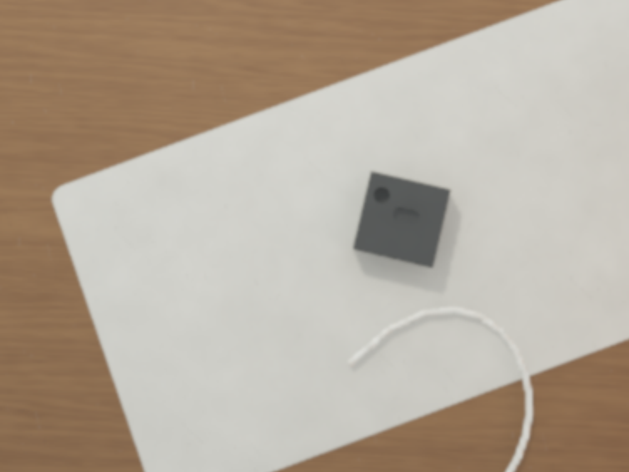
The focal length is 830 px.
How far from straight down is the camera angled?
5°.

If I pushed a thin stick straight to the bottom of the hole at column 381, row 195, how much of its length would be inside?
0.9cm.

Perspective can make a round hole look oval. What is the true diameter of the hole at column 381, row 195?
1.5cm.

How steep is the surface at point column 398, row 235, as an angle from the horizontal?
0°.

